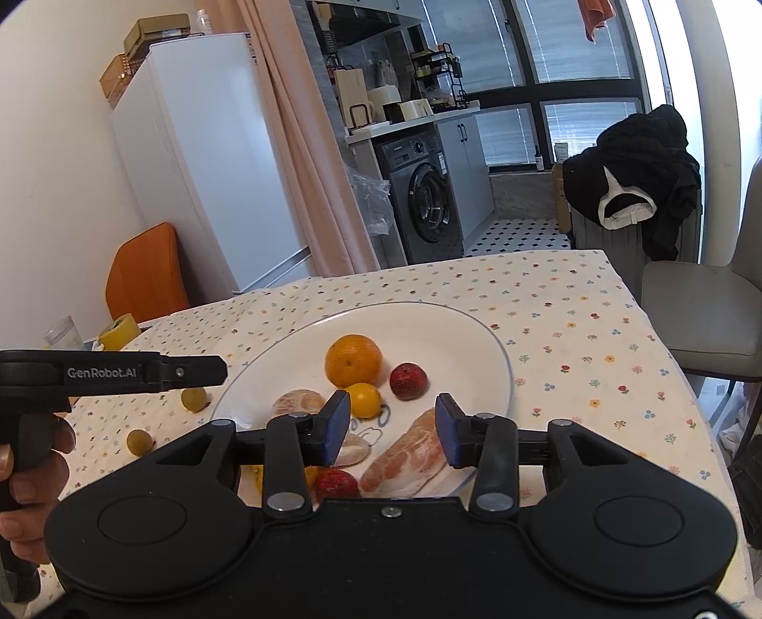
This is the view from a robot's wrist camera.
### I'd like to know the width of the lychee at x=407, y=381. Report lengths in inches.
Roughly 1.0 in

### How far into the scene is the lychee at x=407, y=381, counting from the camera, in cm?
Roughly 23.1 cm

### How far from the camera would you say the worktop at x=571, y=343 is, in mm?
Roughly 245 mm

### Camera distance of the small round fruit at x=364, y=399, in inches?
Roughly 9.0 in

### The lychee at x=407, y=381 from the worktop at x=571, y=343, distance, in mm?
Roughly 129 mm

